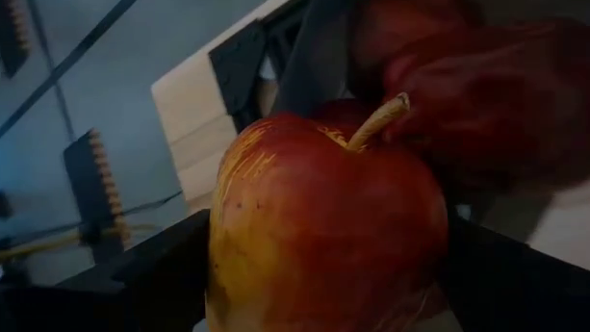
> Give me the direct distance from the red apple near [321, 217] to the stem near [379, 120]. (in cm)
Estimated: 3cm.
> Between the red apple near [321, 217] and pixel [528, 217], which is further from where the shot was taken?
Pixel [528, 217] is the farther one.
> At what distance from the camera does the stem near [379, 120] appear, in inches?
3in.
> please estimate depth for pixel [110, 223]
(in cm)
I'd say 171cm.
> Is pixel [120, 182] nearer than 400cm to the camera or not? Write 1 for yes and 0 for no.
1
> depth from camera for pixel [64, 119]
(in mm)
The depth is 1881mm.
